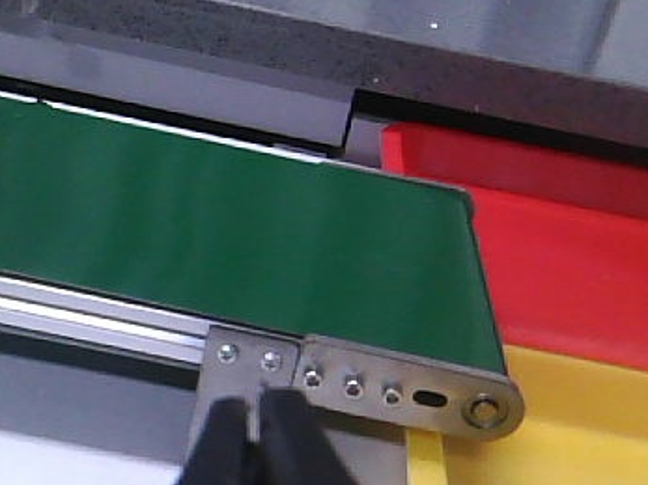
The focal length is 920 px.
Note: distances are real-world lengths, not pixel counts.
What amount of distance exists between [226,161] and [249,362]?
139 mm

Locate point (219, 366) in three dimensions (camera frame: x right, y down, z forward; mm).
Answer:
(-38, 45, 329)

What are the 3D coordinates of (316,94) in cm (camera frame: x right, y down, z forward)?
(-0.5, -10.2, 63.1)

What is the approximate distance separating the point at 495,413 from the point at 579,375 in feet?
0.352

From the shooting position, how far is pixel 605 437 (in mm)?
427

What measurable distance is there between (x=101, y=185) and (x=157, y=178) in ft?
0.093

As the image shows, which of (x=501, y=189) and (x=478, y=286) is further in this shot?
(x=501, y=189)

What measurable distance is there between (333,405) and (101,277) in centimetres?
9.6

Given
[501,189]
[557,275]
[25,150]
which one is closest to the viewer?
[25,150]

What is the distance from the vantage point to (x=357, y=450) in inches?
14.80

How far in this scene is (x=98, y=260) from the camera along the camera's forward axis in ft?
1.114

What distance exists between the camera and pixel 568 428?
426 millimetres

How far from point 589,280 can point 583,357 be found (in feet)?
0.468

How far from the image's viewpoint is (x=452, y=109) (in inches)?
24.86

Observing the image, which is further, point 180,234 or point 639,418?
point 639,418

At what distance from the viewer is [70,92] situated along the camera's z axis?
64.3 cm

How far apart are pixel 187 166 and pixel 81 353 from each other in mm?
98

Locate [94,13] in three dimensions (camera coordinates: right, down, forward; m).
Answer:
(-0.152, -0.152, 0.597)

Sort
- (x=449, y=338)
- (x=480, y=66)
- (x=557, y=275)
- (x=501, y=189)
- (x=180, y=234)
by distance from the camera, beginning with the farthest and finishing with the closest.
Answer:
(x=501, y=189) > (x=480, y=66) > (x=557, y=275) > (x=180, y=234) > (x=449, y=338)

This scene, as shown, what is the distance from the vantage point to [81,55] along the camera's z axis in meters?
0.622

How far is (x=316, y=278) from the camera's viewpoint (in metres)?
0.365

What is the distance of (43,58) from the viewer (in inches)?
24.59

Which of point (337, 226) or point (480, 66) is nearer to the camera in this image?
point (337, 226)
